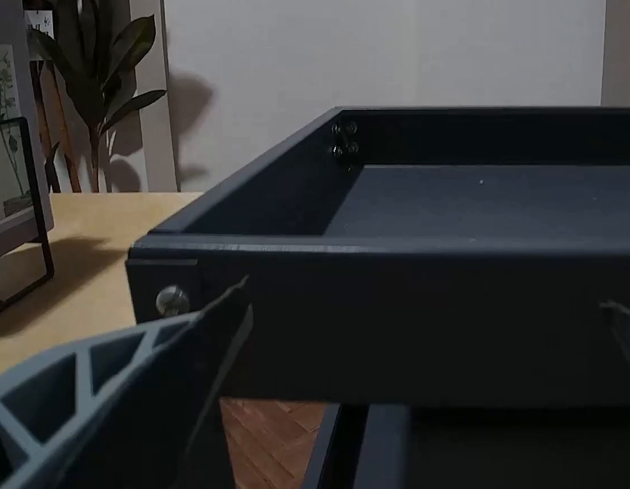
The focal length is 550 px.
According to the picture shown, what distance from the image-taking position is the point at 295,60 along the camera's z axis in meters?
1.650

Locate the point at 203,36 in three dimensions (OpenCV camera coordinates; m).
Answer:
(-0.360, -0.625, 1.682)

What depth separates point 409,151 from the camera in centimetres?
50.5

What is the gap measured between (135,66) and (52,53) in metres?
0.242

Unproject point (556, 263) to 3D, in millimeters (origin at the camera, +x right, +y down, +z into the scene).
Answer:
(74, 8, 164)

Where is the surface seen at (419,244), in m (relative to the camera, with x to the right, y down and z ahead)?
(0.033, 0.001, 0.178)

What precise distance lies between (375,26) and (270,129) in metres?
0.462

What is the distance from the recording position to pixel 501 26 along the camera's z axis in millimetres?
1323

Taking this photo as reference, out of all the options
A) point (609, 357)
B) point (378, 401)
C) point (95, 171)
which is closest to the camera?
point (609, 357)

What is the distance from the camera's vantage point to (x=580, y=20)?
127.4 centimetres

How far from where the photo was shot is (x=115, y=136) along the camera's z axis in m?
1.640

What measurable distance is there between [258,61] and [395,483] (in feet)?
4.698

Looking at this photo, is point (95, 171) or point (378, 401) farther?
point (95, 171)

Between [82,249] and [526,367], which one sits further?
[82,249]

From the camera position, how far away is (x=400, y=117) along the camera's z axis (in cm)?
49.3

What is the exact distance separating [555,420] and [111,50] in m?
1.433

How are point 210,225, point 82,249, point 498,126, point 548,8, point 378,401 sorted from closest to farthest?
point 378,401, point 210,225, point 498,126, point 82,249, point 548,8

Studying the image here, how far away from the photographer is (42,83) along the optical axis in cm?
153.7

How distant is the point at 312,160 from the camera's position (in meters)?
0.396

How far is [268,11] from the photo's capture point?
1.615 m

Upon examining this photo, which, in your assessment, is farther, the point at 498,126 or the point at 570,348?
the point at 498,126

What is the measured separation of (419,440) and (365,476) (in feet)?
0.214

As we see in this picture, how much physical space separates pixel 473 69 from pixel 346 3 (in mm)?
453
